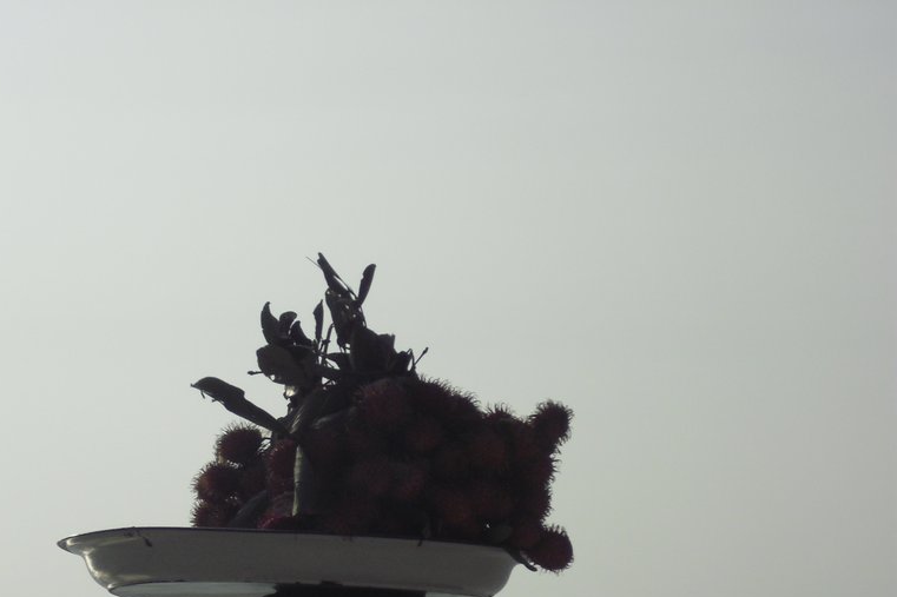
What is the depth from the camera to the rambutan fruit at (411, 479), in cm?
400.0
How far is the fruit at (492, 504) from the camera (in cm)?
412.0
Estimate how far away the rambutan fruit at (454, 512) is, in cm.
409.0
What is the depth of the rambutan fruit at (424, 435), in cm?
413.0
